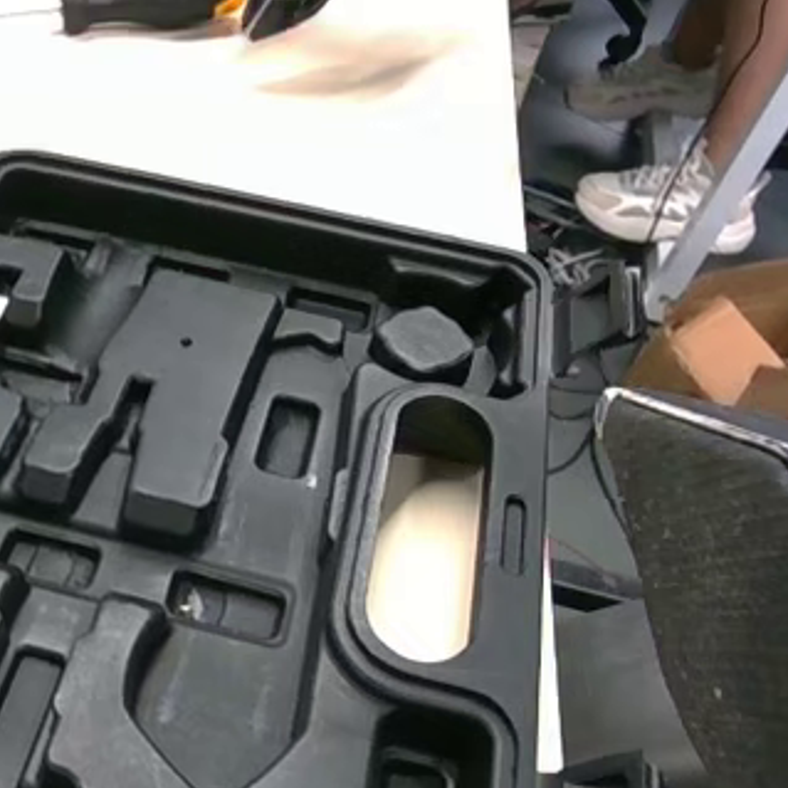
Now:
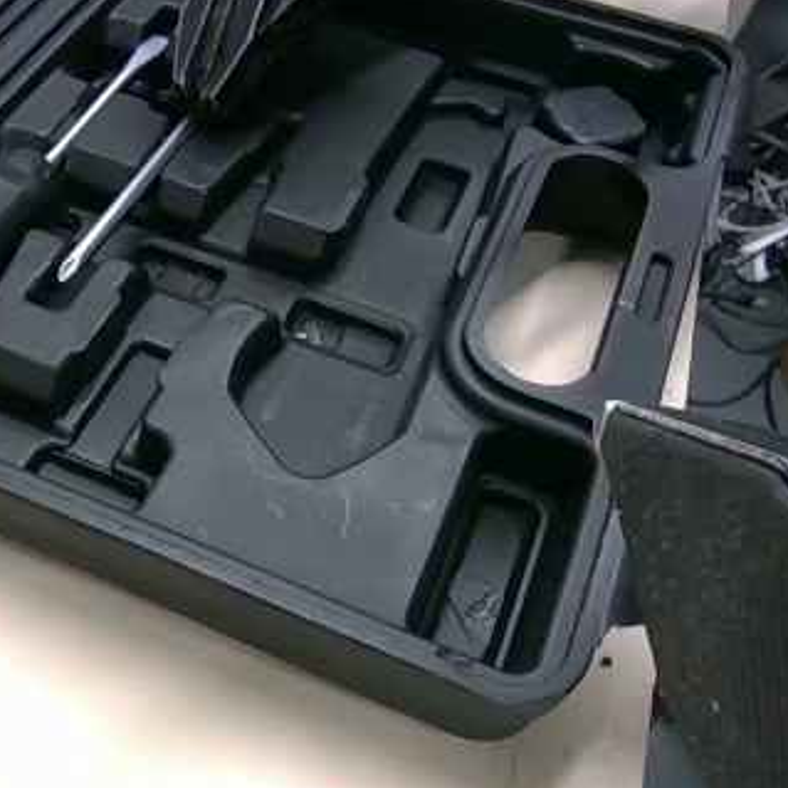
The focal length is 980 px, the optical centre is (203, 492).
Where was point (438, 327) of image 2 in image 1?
[318, 590]
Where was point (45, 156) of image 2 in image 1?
out of view
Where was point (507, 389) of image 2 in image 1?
[399, 671]
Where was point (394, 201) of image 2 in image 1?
[253, 447]
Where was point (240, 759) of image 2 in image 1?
out of view
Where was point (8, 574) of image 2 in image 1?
out of view
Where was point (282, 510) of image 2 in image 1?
out of view
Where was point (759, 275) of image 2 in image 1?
hidden
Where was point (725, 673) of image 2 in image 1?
on the gripper
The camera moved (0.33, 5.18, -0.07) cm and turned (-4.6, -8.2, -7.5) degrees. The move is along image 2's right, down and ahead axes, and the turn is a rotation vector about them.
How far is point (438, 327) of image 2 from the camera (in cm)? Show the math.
Same point in image 1: (318, 590)
Lens distortion: small
Corrected for the turn = (318, 590) rotated by (4.6, 8.2, 7.5) degrees = (453, 536)
Disparity in y = 536 - 327 = 209 px
Pixels from centre = 536 - 492 = 44 px
Depth = (focal length · move down - pixels from centre · move ahead) / disparity = (980 · 5.18 - 44 · (-0.07)) / 209 = (5076.4 - (-3.08)) / 209 = 5079.48 / 209 = 24.3 cm
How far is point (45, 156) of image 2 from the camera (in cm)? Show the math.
Same point in image 1: out of view, so can't triangulate
Estimated depth ≈ 26.1 cm
